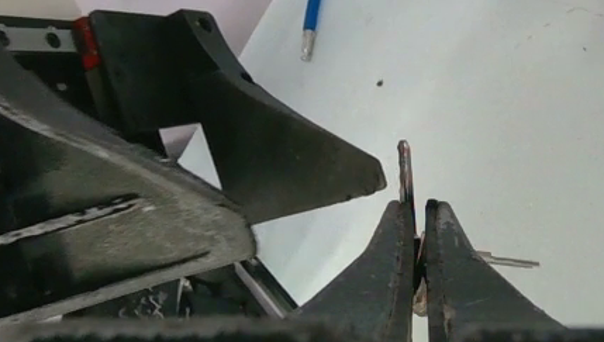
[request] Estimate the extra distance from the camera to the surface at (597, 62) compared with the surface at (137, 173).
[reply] 7.9 inches
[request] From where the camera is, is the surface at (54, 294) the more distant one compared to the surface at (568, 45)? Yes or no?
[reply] no
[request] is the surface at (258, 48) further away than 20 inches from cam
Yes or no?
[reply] yes
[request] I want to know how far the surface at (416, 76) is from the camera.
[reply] 19.4 inches
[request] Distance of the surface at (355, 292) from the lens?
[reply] 3.6 inches
